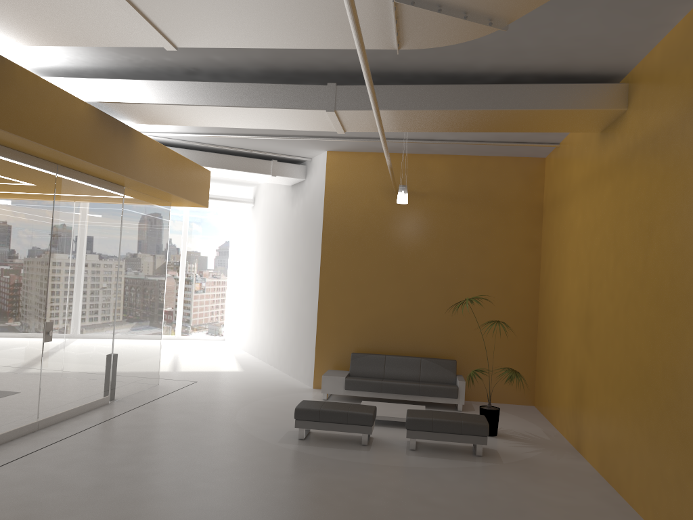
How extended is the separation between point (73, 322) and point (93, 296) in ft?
1.82

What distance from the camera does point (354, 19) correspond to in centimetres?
396

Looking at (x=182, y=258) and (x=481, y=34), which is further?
(x=182, y=258)

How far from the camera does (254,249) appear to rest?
52.5 ft

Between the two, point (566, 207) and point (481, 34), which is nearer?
point (481, 34)

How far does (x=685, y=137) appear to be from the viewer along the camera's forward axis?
5.07 metres

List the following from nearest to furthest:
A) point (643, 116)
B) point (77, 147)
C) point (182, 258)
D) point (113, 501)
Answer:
point (113, 501)
point (643, 116)
point (77, 147)
point (182, 258)

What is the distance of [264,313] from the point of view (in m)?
14.7

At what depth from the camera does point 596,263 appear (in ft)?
24.4

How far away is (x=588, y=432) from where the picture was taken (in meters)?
7.41

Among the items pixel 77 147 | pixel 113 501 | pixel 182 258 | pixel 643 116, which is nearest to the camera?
pixel 113 501

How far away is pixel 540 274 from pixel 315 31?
23.9 feet

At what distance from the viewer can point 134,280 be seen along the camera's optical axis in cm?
963

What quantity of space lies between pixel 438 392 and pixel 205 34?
22.5 ft

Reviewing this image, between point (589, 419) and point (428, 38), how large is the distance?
5043mm

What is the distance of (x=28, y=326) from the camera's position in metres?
7.07

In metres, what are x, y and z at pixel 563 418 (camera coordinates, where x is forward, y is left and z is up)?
(8.67, -3.13, -2.28)

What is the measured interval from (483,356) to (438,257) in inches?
77.6

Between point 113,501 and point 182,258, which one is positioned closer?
point 113,501

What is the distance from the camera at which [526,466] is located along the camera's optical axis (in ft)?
23.0

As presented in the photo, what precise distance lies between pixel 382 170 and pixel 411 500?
22.5 ft

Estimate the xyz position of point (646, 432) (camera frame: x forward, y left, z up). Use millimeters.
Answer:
(5579, -2790, -1607)

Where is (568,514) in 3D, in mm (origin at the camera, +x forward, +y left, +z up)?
(5561, -2054, -2355)
